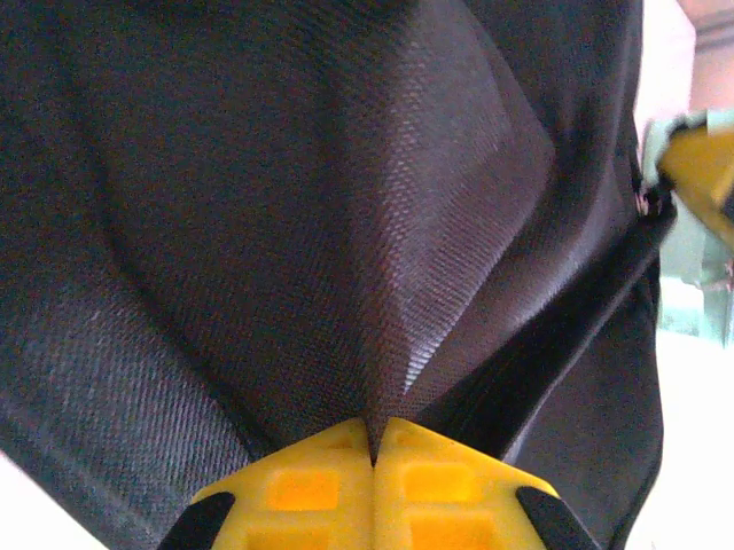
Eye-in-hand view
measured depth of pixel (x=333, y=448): 7.7 centimetres.
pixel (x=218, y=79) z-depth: 10.0 centimetres.
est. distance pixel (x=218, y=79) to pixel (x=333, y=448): 8.2 centimetres.
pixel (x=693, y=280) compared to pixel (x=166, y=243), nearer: Pixel (x=166, y=243).
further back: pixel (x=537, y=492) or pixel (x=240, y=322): Pixel (x=240, y=322).
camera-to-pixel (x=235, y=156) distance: 10.4 centimetres.
